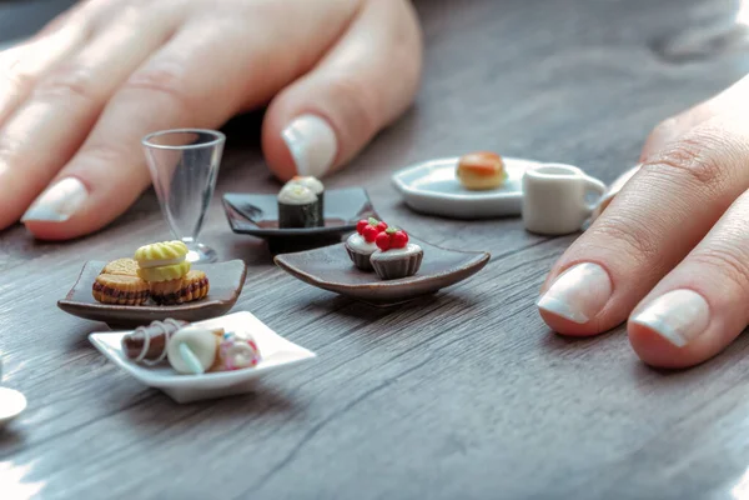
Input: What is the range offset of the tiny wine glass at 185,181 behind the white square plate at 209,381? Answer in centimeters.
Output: 7 cm
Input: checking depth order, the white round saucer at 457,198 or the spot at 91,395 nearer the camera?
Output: The spot at 91,395
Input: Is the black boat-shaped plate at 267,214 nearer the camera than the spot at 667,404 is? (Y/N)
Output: N
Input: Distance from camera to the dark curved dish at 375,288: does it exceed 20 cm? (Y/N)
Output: Y
